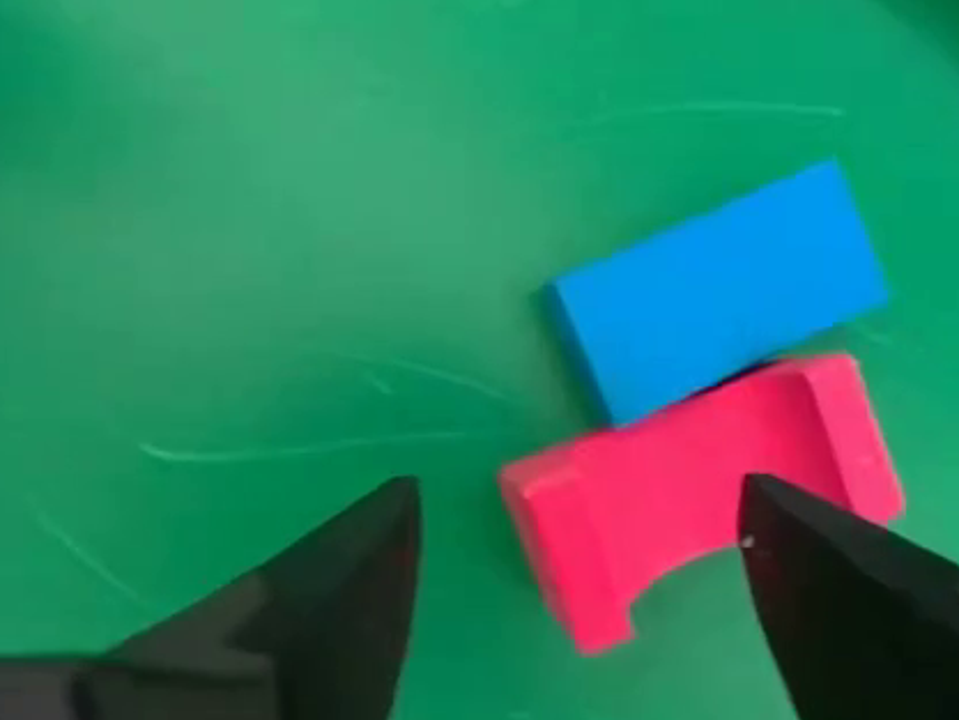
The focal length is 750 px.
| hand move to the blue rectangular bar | 1.1 inches right, 0.9 inches up, 1.4 inches forward |
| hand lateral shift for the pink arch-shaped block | 0.9 inches right |
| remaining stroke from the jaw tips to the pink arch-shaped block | 0.8 inches |
